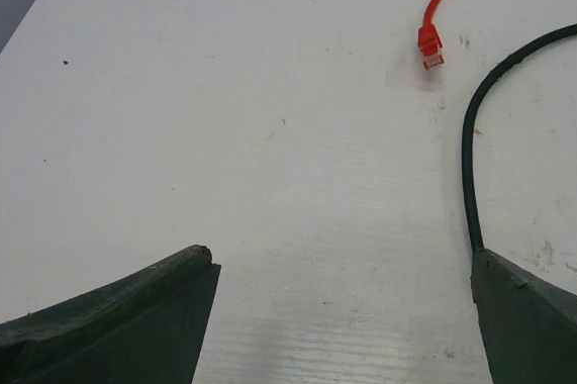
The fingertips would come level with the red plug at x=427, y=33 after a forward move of 0.18 m.
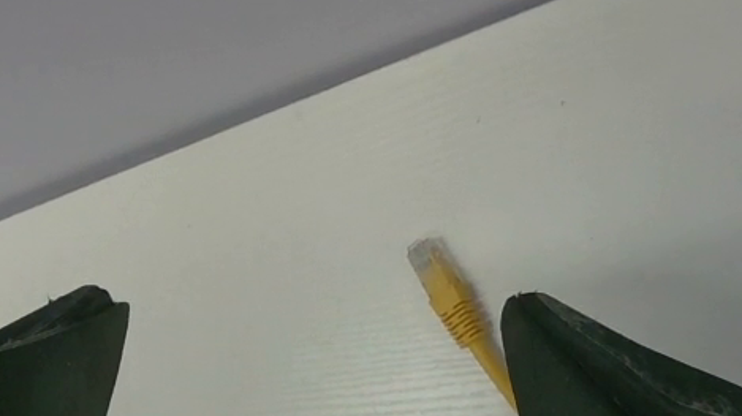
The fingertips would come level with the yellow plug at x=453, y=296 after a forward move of 0.06 m.
